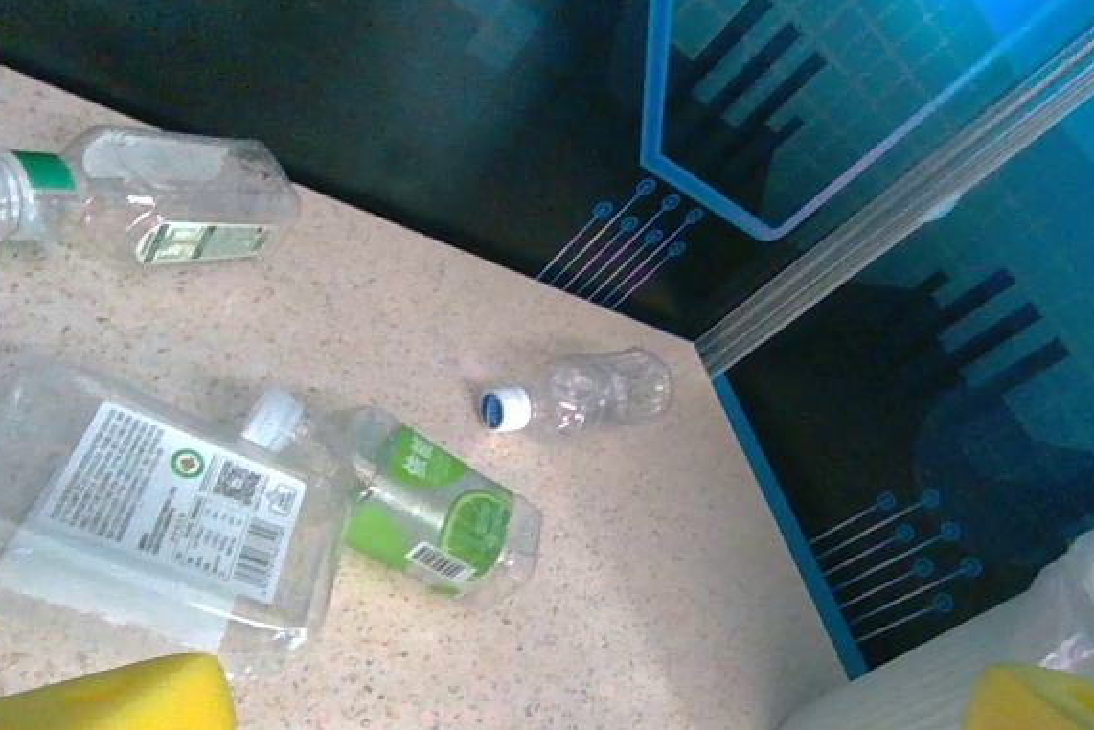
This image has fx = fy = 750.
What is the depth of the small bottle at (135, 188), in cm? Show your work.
Physical size ≈ 6.8 cm
Endpoints: (131, 265), (139, 129)
Size in the image = √((139 − 131)² + (265 − 129)²) = 136 px
Depth = focal length × physical size / size in the image = 750 × 6.8 / 136 = 37.5 cm
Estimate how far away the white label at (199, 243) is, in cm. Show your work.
Physical size ≈ 7.1 cm
Endpoints: (138, 243), (267, 243)
Size in the image = 267 − 138 = 129 px
Depth = focal length × physical size / size in the image = 750 × 7.1 / 129 = 41.3 cm
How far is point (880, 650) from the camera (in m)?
0.736
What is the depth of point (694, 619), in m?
0.568
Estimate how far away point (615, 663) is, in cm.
48.0
